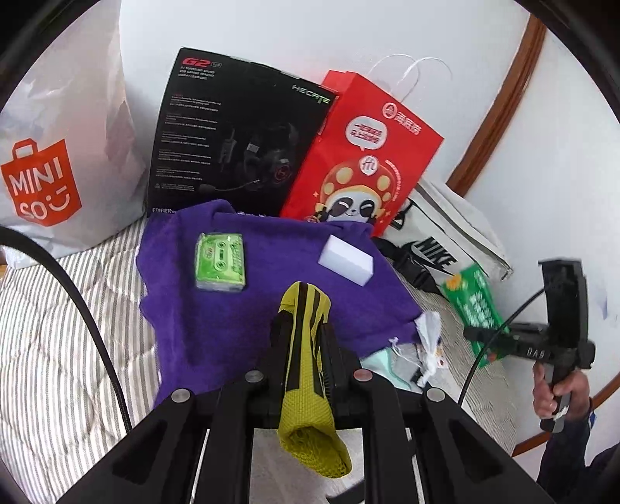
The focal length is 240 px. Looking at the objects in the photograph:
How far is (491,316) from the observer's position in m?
0.210

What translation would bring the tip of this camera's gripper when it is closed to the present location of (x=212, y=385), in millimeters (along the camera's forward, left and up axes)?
(23, 70, -53)

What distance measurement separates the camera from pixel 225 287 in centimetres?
24.6

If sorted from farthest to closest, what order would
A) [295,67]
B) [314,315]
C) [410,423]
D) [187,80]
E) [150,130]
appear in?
[295,67], [150,130], [187,80], [314,315], [410,423]

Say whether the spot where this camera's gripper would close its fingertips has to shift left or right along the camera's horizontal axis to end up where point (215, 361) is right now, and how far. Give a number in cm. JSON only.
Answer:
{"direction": "left", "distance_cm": 7.2}

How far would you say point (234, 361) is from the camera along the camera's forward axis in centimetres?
18.4

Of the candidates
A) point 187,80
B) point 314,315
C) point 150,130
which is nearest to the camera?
point 314,315

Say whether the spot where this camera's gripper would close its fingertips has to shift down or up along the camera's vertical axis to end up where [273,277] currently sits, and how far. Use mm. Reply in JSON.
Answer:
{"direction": "up", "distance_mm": 25}

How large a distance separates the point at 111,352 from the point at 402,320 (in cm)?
36.0

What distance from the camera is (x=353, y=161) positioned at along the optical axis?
335 mm

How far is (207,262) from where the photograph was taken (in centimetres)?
24.1

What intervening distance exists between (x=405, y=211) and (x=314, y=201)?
20.8 cm

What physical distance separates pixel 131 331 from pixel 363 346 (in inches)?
9.53

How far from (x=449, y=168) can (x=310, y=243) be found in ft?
1.884

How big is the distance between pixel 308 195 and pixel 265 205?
6.8 centimetres

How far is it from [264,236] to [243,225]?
3.8cm

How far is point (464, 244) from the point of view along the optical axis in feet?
1.392

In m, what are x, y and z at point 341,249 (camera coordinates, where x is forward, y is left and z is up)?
(0.363, -0.054, 0.031)

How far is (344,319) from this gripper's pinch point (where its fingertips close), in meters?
0.182

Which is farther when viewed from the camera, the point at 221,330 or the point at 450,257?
the point at 450,257

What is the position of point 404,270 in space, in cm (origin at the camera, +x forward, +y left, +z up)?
(46.2, -20.3, -0.1)

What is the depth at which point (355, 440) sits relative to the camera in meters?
0.191

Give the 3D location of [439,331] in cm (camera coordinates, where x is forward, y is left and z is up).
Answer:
(29.2, -18.9, -8.8)

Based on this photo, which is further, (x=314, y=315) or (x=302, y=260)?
(x=302, y=260)

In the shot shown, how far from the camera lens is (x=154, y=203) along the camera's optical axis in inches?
10.53

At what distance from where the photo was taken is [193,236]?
0.266m
